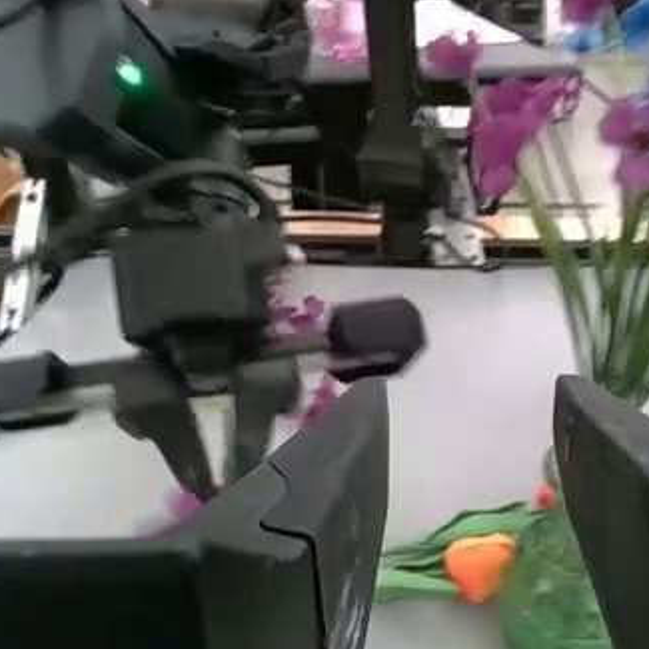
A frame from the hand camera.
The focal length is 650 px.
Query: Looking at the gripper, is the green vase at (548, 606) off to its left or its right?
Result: I'm going with right.
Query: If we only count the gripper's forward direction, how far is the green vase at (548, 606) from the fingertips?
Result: That'd be 134 millimeters.
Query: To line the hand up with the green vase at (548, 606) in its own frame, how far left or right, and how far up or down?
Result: The gripper should go 51 millimeters to the right and 186 millimeters down.
